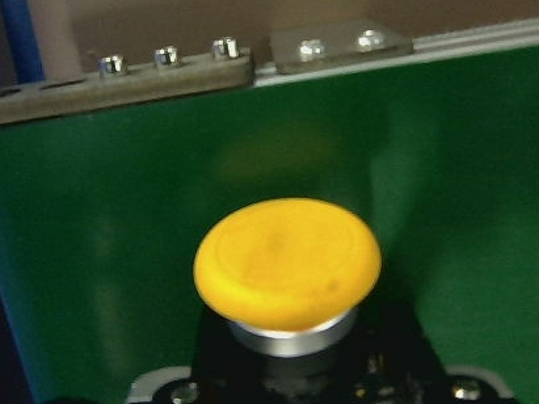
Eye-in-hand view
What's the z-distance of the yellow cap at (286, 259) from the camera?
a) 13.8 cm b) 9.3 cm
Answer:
a
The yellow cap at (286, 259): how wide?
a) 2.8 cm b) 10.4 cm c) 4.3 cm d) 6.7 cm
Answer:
c
